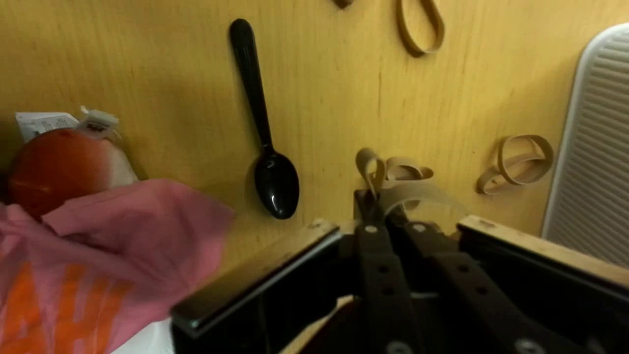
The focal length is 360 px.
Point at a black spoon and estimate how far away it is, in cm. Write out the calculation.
Location: (276, 184)
Endpoints: (231, 24), (287, 218)
Span in the image = √((287 - 231)² + (218 - 24)²) = 202 px
Actual span ≈ 15.3 cm
Depth = focal length · actual span / span in the image = 360 · 15.3 / 202 = 27.3 cm
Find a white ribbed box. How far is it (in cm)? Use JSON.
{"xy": [594, 162], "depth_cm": 27.4}
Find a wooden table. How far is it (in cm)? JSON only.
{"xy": [324, 99], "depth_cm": 27.6}
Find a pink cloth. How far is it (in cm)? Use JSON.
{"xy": [153, 221], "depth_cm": 26.4}
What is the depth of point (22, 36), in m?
0.248
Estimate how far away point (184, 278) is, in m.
0.299
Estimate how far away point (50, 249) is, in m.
0.231
